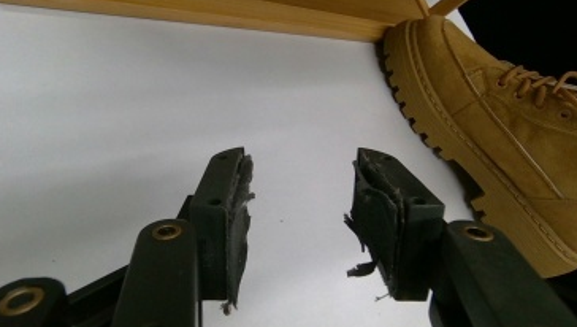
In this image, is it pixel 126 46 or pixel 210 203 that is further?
pixel 126 46

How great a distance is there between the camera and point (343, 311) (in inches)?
8.55

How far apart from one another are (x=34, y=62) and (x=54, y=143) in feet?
0.144

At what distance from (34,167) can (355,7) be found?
32.6cm

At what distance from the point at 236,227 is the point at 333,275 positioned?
0.154 metres

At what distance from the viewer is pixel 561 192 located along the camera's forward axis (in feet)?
0.944

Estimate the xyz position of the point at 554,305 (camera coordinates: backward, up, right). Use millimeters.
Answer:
(-55, -22, 41)

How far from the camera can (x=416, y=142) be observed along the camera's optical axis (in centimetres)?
34.0

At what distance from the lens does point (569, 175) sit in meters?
0.286

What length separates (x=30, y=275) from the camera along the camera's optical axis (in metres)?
0.134

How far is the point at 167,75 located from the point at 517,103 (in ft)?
0.959

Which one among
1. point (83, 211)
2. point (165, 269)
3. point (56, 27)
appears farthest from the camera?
point (56, 27)

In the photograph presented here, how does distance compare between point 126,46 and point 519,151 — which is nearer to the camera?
point 126,46

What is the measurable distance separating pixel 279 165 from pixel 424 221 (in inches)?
6.19

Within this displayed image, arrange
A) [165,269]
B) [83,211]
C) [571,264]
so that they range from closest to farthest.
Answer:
[165,269] → [83,211] → [571,264]

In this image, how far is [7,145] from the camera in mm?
144

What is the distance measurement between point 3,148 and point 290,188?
0.154m

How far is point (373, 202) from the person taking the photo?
0.092m

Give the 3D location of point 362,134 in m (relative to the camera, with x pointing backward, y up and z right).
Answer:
(-0.295, 0.025, 0.062)

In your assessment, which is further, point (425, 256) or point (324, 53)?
point (324, 53)

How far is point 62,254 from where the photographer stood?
0.467 ft

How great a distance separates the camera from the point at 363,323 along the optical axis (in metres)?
0.223

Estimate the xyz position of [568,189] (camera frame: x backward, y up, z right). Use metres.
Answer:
(-0.286, -0.021, 0.225)
